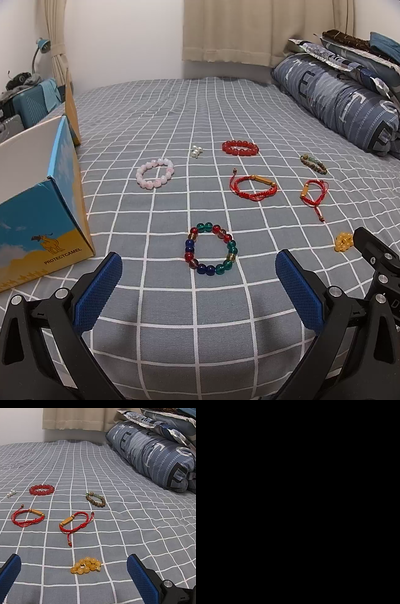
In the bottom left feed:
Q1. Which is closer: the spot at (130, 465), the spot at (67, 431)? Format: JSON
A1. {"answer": "spot at (130, 465)"}

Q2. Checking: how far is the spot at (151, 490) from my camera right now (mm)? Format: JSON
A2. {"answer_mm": 465}

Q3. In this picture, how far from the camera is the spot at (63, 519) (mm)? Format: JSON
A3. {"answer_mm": 268}

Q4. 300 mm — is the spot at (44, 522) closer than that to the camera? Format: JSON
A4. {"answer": true}

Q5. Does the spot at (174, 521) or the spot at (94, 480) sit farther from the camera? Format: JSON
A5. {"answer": "spot at (94, 480)"}

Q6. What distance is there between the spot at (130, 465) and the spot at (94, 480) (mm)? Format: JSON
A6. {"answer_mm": 461}

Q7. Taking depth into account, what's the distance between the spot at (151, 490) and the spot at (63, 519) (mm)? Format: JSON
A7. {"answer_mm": 351}

